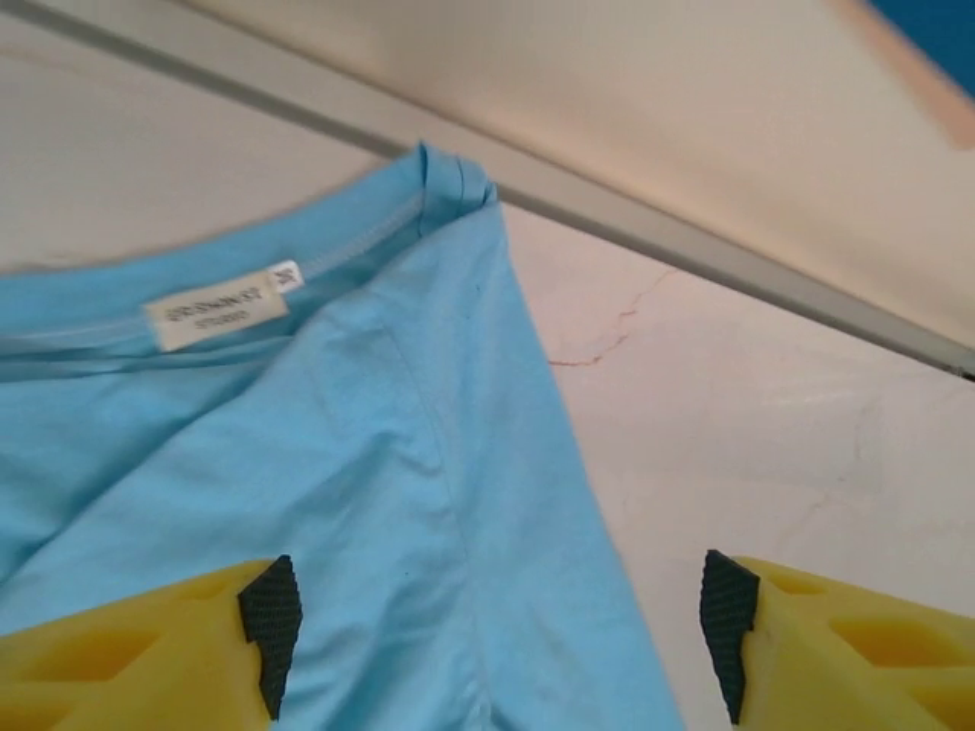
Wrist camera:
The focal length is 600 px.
Q: To land on the neck label, should the shoulder cloth seen at (410, 503) move up or down on screen?
A) up
B) down
A: A
Q: If the neck label were picked up and set down at the shoulder cloth seen at (410, 503), which way would it have moved across the image: left or right?
A) left
B) right
A: B
